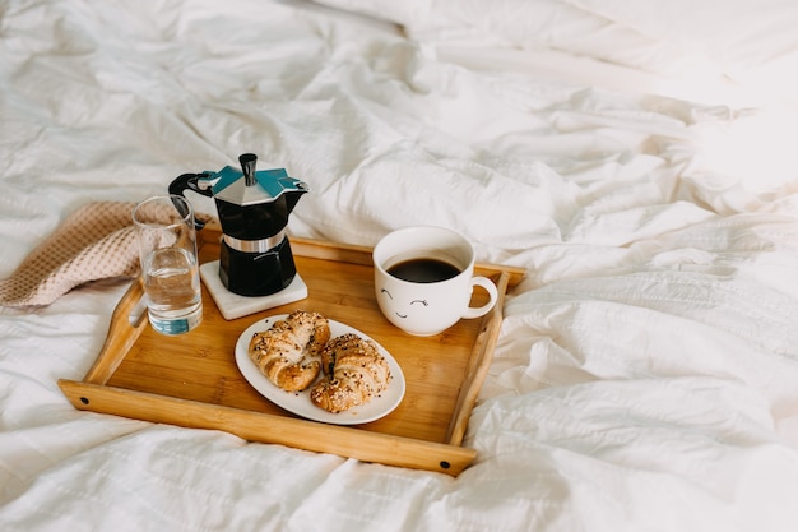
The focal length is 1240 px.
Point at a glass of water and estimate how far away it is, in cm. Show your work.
Position in the image: (168, 263)
Endpoints: (161, 197), (177, 333)
Size in the image = √((177 − 161)² + (333 − 197)²) = 137 px
True size ≈ 13.8 cm
Depth = focal length × true size / size in the image = 1240 × 13.8 / 137 = 124.9 cm
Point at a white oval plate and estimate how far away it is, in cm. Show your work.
Position in the image: (304, 397)
Endpoints: (236, 359), (398, 403)
Size in the image = √((398 − 236)² + (403 − 359)²) = 168 px
True size ≈ 15.6 cm
Depth = focal length × true size / size in the image = 1240 × 15.6 / 168 = 115.1 cm
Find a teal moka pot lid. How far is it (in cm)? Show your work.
Position in the image: (250, 184)
Endpoints: (196, 184), (306, 184)
Size in the image = 306 − 196 = 110 px
True size ≈ 10.8 cm
Depth = focal length × true size / size in the image = 1240 × 10.8 / 110 = 121.7 cm
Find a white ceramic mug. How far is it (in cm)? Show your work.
Position in the image: (421, 285)
Endpoints: (374, 249), (486, 313)
Size in the image = √((486 − 374)² + (313 − 249)²) = 129 px
True size ≈ 12.8 cm
Depth = focal length × true size / size in the image = 1240 × 12.8 / 129 = 123.0 cm
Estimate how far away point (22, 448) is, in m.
1.112
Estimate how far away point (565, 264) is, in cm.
131.5
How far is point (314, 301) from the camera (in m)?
1.302
